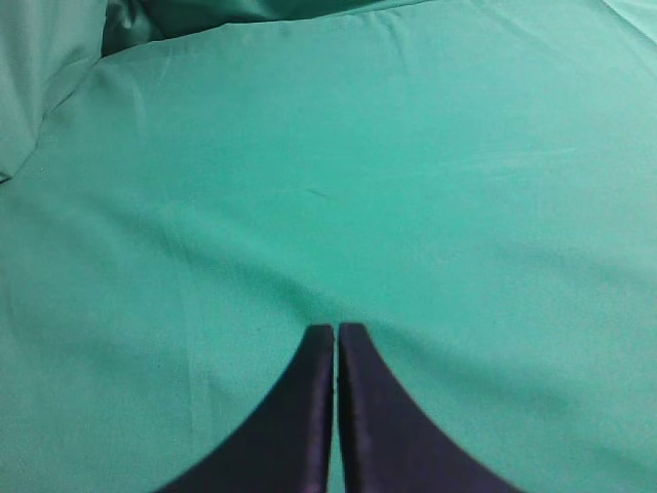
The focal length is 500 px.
Ranking the surface at column 464, row 477 and the surface at column 650, row 27 by depth, the farther comes out as the surface at column 650, row 27.
Ranking the surface at column 437, row 163 and the surface at column 430, row 393 by depth, the farther comes out as the surface at column 437, row 163.
Ranking the surface at column 294, row 304 and the surface at column 294, row 99 by depth, the farther comes out as the surface at column 294, row 99.
Along the camera's viewing axis, the surface at column 209, row 288 is 0.303 m out.
